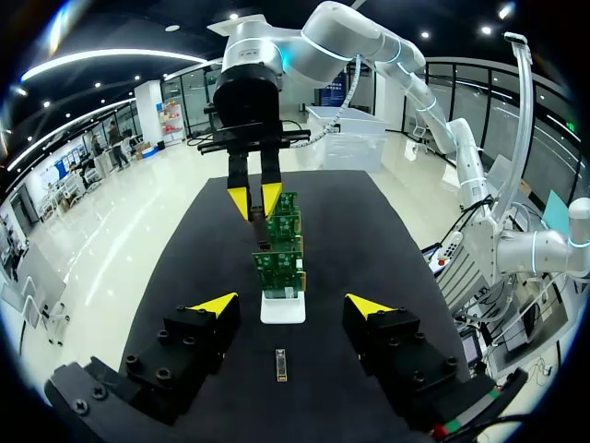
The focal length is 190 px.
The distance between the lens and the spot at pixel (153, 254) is 1.5 m.
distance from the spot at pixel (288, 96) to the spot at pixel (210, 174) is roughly 3.4 m
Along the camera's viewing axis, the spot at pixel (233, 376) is 0.2 m out.
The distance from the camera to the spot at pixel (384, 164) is 2.9 m.
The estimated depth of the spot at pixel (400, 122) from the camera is 4.6 m.
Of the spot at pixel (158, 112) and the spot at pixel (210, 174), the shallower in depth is the spot at pixel (210, 174).
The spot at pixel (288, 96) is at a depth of 4.5 m.
